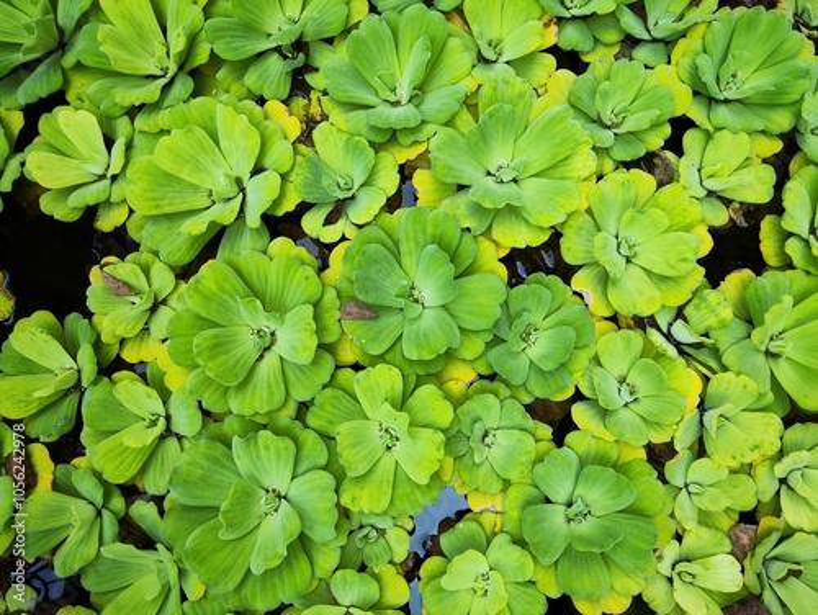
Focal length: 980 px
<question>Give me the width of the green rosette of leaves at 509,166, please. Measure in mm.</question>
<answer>120</answer>
